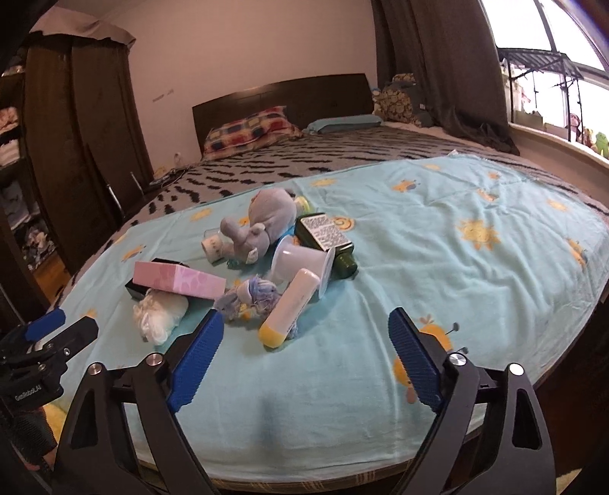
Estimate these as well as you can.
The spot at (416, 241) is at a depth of 23.4 centimeters.
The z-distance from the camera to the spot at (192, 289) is 19.2 centimeters.
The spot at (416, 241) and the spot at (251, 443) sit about 24.1 centimeters from each other.
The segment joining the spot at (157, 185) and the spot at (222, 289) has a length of 168.6 centimeters.
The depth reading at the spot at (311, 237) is 23.4 centimeters.
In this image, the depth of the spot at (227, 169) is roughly 104.8 centimeters.
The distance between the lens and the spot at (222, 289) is 23.5 centimeters.
